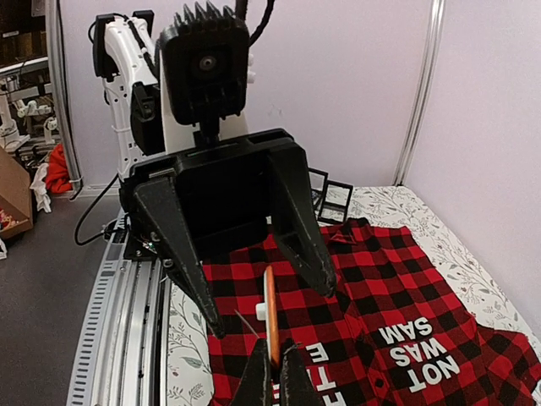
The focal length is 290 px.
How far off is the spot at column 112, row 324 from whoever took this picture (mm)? 392 mm
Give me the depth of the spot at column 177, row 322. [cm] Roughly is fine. 42 cm
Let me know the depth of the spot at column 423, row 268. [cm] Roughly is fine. 56 cm
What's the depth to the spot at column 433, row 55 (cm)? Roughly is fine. 69 cm
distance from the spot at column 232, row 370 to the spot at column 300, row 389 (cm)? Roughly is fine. 35 cm
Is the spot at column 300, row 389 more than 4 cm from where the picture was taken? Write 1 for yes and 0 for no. 1
